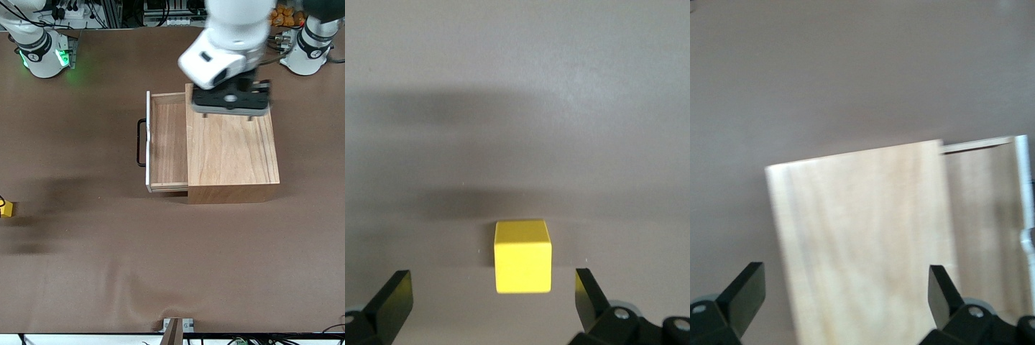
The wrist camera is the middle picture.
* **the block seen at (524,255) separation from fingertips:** 7.9 centimeters
